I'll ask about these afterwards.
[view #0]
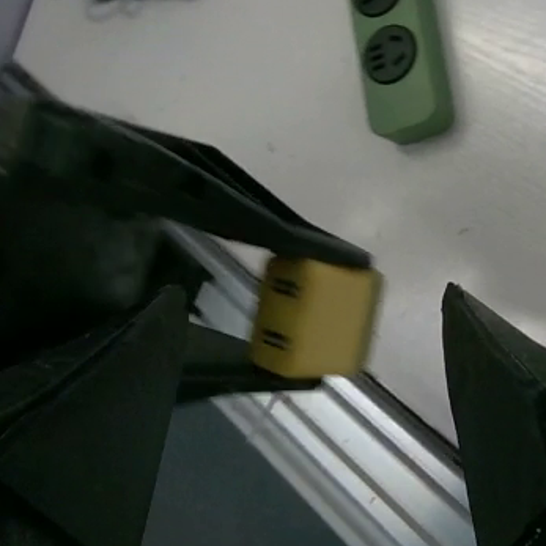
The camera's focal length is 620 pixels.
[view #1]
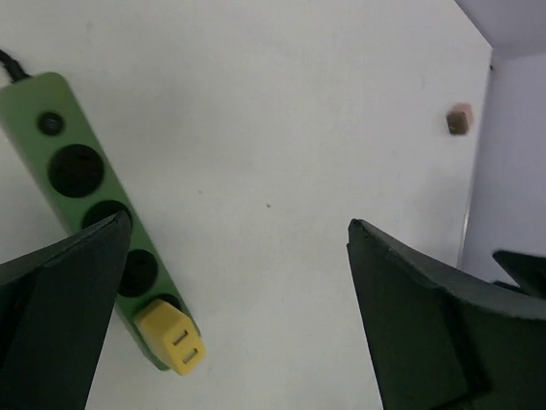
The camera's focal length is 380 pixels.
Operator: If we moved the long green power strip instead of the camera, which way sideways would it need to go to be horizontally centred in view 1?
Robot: Right
